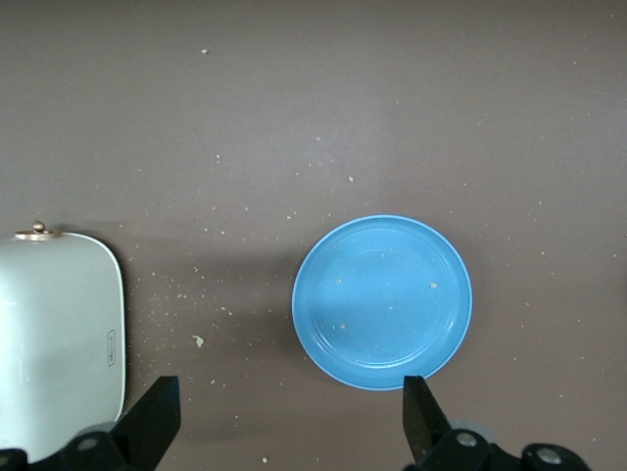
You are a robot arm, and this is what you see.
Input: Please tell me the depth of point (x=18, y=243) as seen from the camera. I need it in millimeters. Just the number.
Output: 334
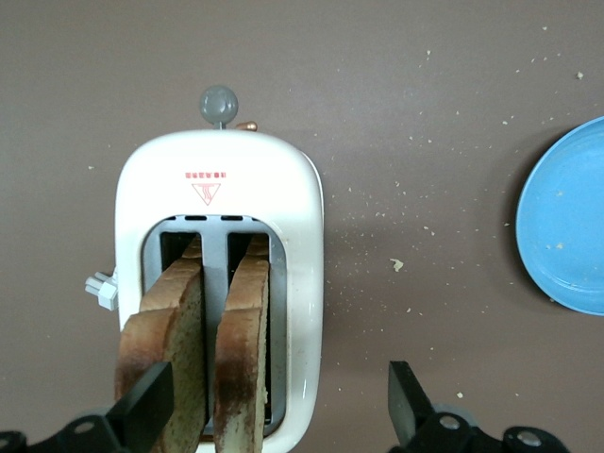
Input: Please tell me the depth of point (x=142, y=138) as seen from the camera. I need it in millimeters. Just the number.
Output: 365
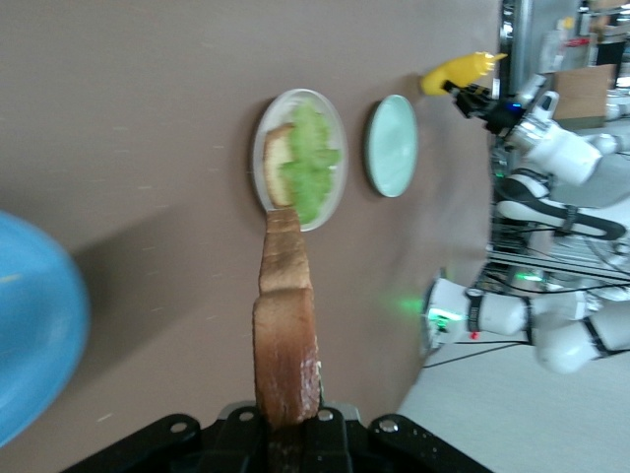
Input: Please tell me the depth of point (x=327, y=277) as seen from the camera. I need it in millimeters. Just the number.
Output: 680
